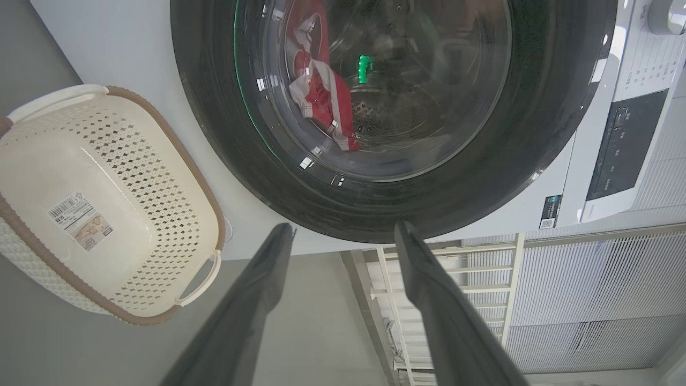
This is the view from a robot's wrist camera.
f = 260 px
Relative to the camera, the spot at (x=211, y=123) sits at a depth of 35 centimetres.
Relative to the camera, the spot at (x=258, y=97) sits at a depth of 35 centimetres.
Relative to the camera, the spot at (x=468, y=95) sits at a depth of 37 centimetres.
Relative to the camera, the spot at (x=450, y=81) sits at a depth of 39 centimetres.
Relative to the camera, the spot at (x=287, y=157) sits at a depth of 38 centimetres.
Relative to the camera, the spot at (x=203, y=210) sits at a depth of 48 centimetres.
